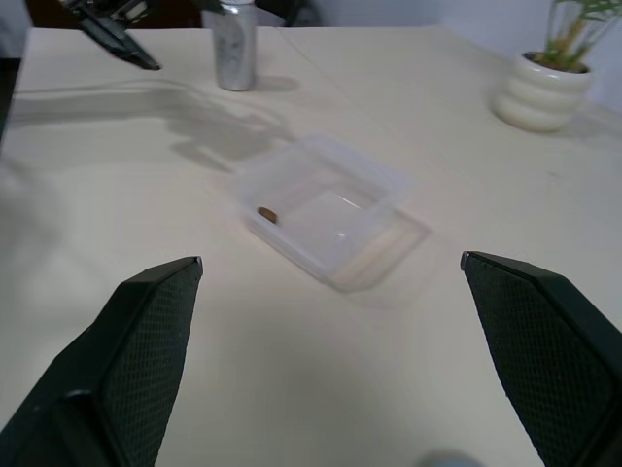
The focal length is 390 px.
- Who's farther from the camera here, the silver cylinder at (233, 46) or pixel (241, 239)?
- the silver cylinder at (233, 46)
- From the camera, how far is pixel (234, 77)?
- 19.3 in
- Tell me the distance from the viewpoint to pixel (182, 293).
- 3.5 in
